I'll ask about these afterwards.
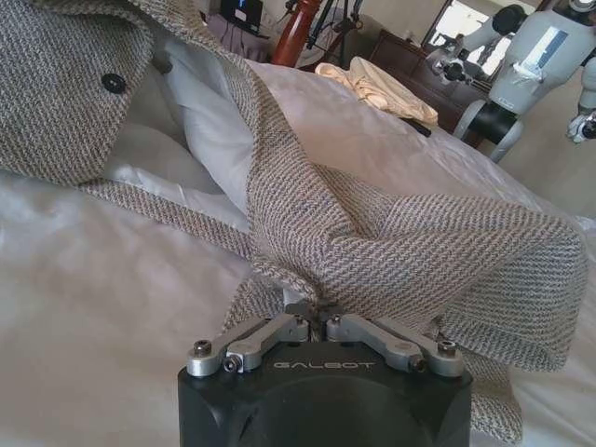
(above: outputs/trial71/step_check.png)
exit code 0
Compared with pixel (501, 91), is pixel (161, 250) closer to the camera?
Yep.

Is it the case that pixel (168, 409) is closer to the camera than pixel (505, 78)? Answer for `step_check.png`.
Yep.

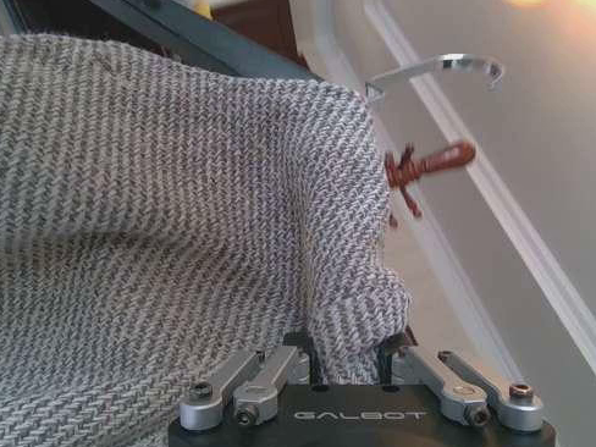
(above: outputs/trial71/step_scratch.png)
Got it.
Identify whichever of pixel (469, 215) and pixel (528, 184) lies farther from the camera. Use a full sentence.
Of the pair pixel (469, 215) and pixel (528, 184), the one farther out is pixel (469, 215).

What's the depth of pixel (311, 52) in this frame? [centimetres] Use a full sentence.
Pixel (311, 52) appears at a camera distance of 540.5 cm.

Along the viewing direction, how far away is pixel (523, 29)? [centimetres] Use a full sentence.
The distance from the camera to pixel (523, 29) comes out to 238.8 cm.

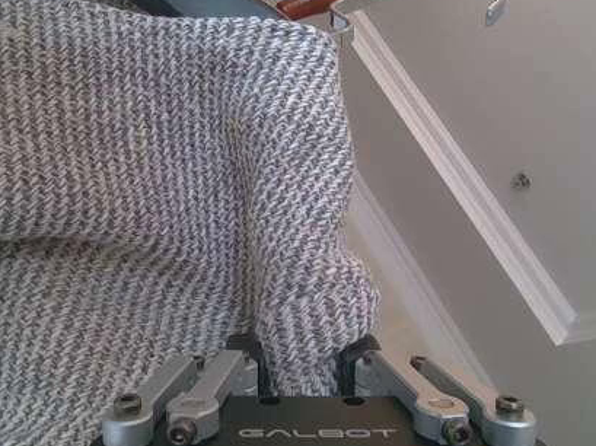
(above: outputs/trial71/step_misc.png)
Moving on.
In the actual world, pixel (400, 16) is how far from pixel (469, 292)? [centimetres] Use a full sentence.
A string stretched from pixel (400, 16) to pixel (469, 292) would measure 157.8 cm.

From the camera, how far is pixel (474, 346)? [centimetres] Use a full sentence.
The depth of pixel (474, 346) is 364.6 cm.

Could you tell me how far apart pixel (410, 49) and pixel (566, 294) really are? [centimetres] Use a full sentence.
distance from pixel (410, 49) to pixel (566, 294) is roughly 142.3 cm

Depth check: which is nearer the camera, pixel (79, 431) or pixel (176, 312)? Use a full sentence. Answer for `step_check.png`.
Comparing pixel (79, 431) with pixel (176, 312), the nearer to the camera is pixel (79, 431).

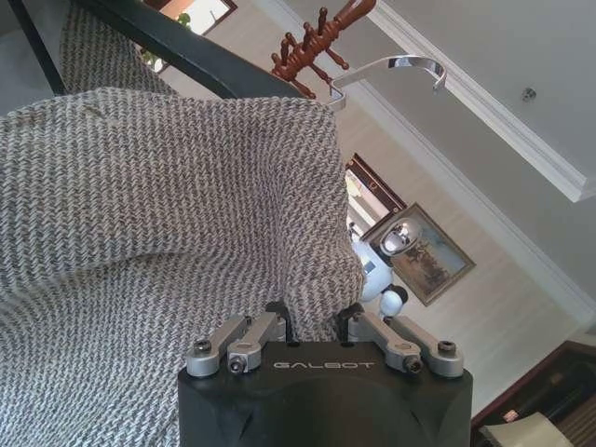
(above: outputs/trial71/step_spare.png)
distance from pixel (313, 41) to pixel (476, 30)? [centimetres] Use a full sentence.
A straight line from pixel (313, 41) to pixel (476, 30) would be 148.7 cm long.

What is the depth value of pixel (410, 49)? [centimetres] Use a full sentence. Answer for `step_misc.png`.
Seen from the camera, pixel (410, 49) lies at a depth of 292.6 cm.

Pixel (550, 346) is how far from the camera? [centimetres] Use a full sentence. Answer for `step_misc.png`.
The camera is separated from pixel (550, 346) by 286.2 cm.

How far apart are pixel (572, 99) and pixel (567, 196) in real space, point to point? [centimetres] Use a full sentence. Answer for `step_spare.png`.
From pixel (572, 99) to pixel (567, 196) it is 69.6 cm.

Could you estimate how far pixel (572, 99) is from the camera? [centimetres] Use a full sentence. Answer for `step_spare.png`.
The z-distance from the camera to pixel (572, 99) is 205.2 cm.

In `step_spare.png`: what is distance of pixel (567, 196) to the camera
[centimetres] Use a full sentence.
Looking through the camera, pixel (567, 196) is about 244.0 cm away.

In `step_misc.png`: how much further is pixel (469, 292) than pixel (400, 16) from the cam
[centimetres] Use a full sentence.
Pixel (469, 292) is farther from the camera than pixel (400, 16) by 45.8 cm.

